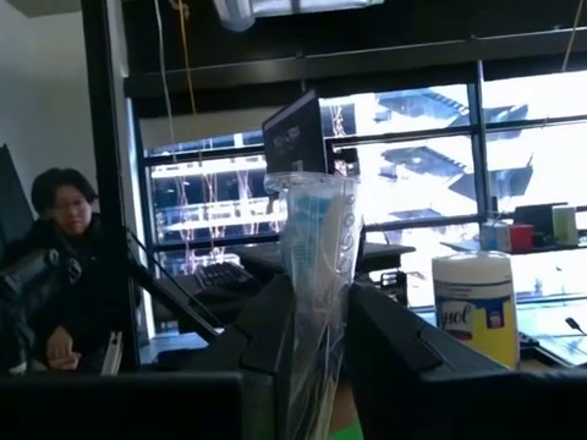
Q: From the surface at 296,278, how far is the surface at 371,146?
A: Approximately 364 cm
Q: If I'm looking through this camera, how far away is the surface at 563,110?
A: Approximately 345 cm
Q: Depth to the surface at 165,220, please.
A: Approximately 361 cm
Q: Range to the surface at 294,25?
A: Approximately 347 cm
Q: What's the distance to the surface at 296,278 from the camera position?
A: Approximately 10 cm
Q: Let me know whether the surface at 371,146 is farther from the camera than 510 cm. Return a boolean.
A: False
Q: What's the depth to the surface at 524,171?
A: Approximately 350 cm
